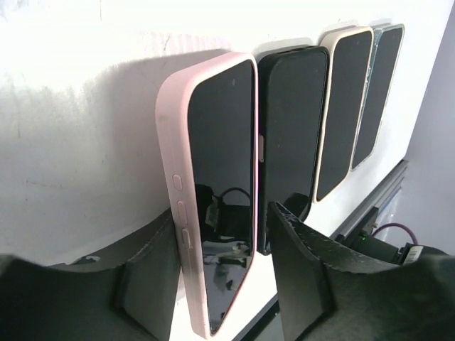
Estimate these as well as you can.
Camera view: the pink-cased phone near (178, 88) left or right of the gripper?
left

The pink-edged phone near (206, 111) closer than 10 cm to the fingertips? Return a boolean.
True

